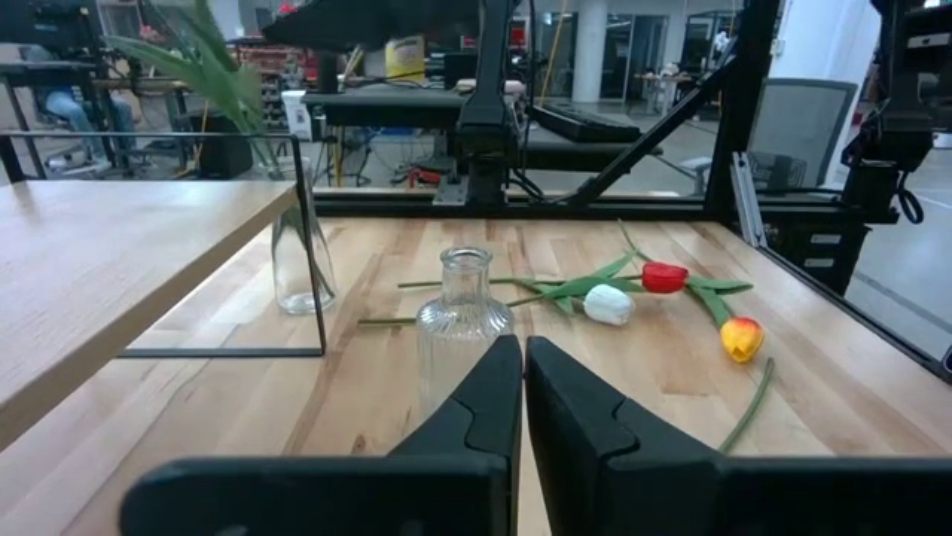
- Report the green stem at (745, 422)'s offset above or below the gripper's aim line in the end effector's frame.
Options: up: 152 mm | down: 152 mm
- down: 152 mm
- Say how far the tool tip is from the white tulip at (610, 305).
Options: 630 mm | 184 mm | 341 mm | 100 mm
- 341 mm
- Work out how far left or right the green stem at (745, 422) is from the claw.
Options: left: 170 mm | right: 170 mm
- right: 170 mm
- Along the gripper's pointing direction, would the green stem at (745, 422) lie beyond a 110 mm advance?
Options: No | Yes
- Yes
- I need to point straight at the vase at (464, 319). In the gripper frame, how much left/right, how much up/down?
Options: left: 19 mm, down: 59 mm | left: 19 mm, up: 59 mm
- left: 19 mm, down: 59 mm
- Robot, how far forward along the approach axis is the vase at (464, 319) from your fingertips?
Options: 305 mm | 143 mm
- 143 mm
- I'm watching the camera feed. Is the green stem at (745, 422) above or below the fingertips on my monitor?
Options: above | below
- below
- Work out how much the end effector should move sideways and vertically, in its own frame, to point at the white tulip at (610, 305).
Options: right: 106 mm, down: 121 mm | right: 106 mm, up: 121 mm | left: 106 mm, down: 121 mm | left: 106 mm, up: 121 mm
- right: 106 mm, down: 121 mm
